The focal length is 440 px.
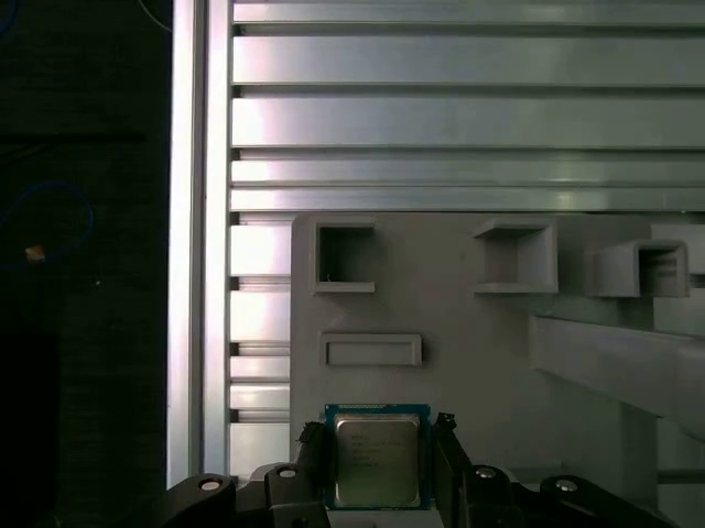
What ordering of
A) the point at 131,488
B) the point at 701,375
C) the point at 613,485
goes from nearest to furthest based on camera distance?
the point at 701,375, the point at 613,485, the point at 131,488

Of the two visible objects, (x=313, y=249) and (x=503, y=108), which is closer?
(x=313, y=249)

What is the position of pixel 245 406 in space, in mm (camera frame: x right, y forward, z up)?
(-64, 264, -83)

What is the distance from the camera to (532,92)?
0.275 meters

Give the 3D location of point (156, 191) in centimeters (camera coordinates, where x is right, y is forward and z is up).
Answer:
(-50.6, 113.4, 20.4)

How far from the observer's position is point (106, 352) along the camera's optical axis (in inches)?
43.77

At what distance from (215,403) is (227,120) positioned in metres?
0.174

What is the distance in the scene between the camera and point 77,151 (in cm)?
114.5

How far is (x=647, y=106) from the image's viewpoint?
27.3 cm

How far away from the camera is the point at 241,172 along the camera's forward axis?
0.888 ft

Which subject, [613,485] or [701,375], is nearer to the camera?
[701,375]

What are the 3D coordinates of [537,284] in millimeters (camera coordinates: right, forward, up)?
(95, 223, -7)

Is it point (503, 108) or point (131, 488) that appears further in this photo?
point (131, 488)

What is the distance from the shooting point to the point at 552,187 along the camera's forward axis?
0.885ft

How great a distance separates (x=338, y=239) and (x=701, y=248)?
0.226m

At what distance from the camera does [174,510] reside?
0.094 metres

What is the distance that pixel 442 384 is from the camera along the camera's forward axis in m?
0.257

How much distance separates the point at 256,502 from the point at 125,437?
3.932ft

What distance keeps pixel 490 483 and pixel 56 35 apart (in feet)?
4.926

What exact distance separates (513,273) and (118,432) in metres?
1.165

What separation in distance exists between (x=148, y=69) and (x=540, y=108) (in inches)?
46.38

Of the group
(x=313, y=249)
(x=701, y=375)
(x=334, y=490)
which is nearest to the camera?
(x=701, y=375)

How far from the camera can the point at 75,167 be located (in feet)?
3.748
